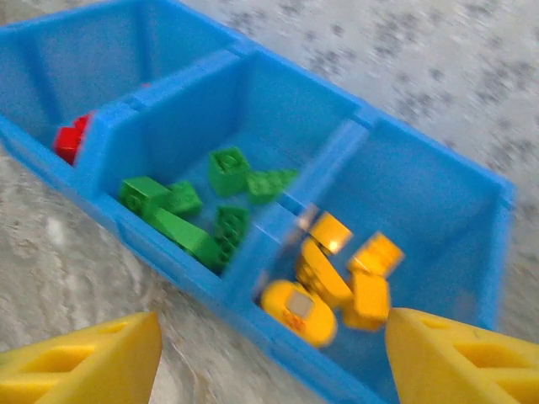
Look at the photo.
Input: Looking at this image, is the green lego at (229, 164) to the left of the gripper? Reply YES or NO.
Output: YES.
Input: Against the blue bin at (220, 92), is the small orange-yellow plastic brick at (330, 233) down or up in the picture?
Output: down
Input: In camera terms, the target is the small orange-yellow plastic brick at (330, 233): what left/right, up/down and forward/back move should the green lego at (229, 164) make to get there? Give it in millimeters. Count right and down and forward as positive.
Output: (104, 72, -9)
